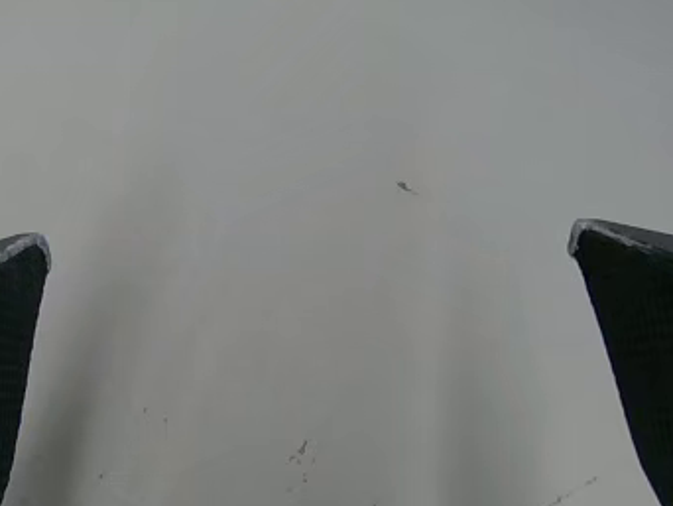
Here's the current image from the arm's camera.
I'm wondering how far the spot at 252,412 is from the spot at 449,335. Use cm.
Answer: 5.2 cm
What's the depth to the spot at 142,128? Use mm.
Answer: 192 mm
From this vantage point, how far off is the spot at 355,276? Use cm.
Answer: 18.6 cm
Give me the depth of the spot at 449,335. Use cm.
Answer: 18.4 cm
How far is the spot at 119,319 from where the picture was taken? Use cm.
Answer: 15.9 cm
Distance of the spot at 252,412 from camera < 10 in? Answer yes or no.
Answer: yes
